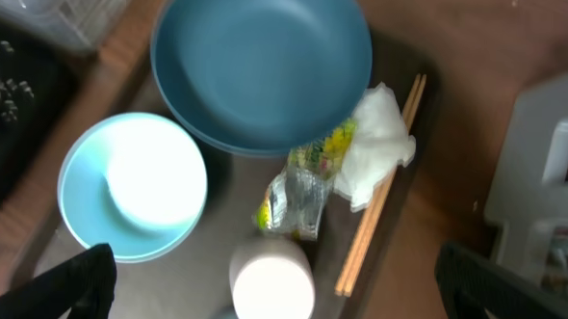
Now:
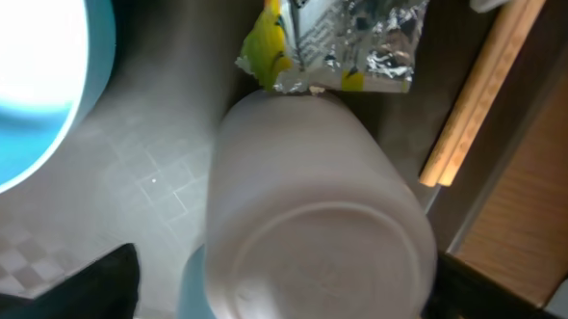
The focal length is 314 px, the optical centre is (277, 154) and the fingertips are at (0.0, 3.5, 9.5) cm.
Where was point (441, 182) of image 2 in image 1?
[345, 292]
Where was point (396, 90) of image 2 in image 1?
[313, 239]
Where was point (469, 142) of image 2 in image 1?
[356, 267]
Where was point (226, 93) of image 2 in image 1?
[247, 232]
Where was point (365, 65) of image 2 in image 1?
[299, 226]
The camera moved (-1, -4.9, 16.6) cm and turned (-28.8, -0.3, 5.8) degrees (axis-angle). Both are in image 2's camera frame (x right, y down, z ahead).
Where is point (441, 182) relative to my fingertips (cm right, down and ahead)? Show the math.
In image 1: (345, 292)
Lens distortion: small
With the camera's turn undone = (345, 292) rotated by (28.8, 0.3, -5.8) degrees = (346, 119)
Parallax in x = 346 - 441 = -95 px
Pixels from centre = 346 - 277 = 69 px
Depth = (focal length * move right - pixels from centre * move ahead) / parallax = (314 * (-1) - 69 * 16.6) / (-95) = (-314 - 1145.4) / (-95) = -1459.4 / (-95) = 15.4 cm
Right of the camera = (x - centre x) * depth / focal length = (441 - 277) * 15.4 / 314 = 8.0 cm
Down from the camera = (y - centre y) * depth / focal length = (182 - 154) * 15.4 / 314 = 1.4 cm
From the fingertips = (right, down, depth) - fingertips = (8.0, 1.4, 15.4) - (0.0, 3.5, 9.5) = (8.0, -2.1, 5.9) cm
Would closing now pinch that exact spot? no
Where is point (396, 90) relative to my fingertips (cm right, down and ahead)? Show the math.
In image 1: (313, 239)
Lens distortion: small
With the camera's turn undone = (313, 239) rotated by (28.8, 0.3, -5.8) degrees = (315, 74)
Parallax in x = 315 - 396 = -81 px
Pixels from centre = 315 - 277 = 38 px
Depth = (focal length * move right - pixels from centre * move ahead) / parallax = (314 * (-1) - 38 * 16.6) / (-81) = (-314 - 630.8) / (-81) = -944.8 / (-81) = 11.7 cm
Right of the camera = (x - centre x) * depth / focal length = (396 - 277) * 11.7 / 314 = 4.4 cm
Down from the camera = (y - centre y) * depth / focal length = (90 - 154) * 11.7 / 314 = -2.4 cm
From the fingertips = (right, down, depth) - fingertips = (4.4, -2.4, 11.7) - (0.0, 3.5, 9.5) = (4.4, -5.9, 2.2) cm
Would closing now pinch that exact spot? no
